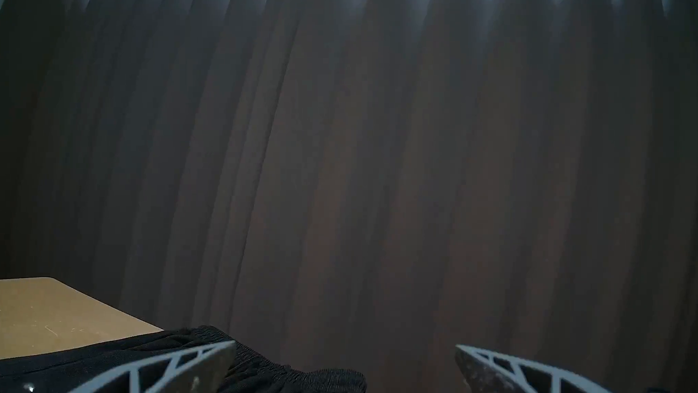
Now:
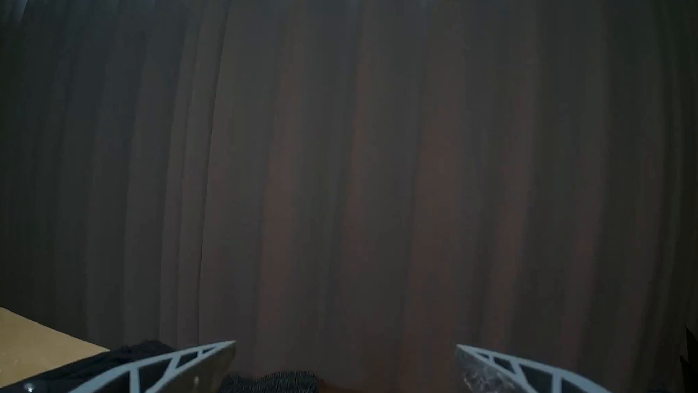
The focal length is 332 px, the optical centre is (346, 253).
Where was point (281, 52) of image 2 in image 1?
[342, 75]
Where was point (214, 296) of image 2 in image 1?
[250, 296]
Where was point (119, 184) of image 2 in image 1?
[173, 179]
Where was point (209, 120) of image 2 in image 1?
[268, 131]
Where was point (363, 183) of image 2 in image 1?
[407, 206]
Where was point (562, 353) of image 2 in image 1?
hidden
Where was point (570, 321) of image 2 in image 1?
[594, 361]
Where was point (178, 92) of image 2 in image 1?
[240, 100]
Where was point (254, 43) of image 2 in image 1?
[318, 64]
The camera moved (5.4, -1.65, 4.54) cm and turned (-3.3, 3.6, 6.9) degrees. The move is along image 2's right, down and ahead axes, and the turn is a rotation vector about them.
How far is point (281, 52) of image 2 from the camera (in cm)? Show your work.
In image 1: (342, 75)
Lens distortion: too large to triangulate
Estimated depth ≈ 104.6 cm
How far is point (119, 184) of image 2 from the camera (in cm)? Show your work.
In image 1: (173, 179)
Lens distortion: too large to triangulate
Estimated depth ≈ 119.9 cm
